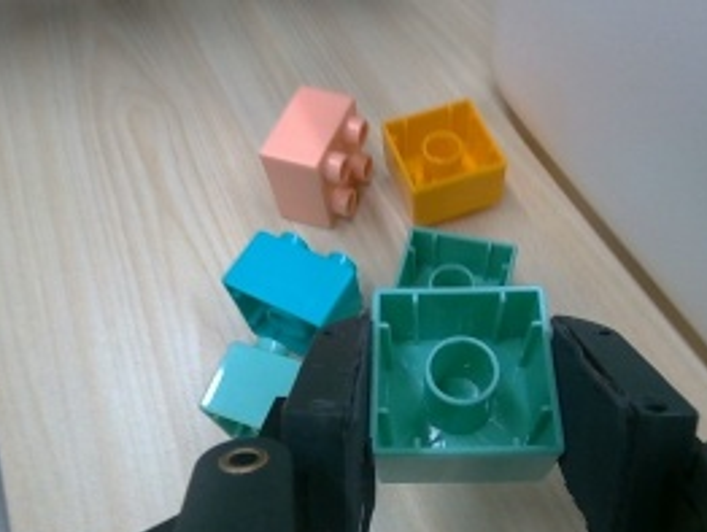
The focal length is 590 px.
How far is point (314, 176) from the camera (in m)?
0.179
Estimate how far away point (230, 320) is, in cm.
18.6
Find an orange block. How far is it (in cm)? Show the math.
Pixel: (317, 163)
Edges: (291, 219), (344, 95)
Size in the image = √((344 - 291)² + (219 - 95)²) = 135 px
Physical size ≈ 4.4 cm
Distance = focal length × physical size / size in the image = 590 × 4.4 / 135 = 19.2 cm
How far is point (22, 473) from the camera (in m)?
0.166
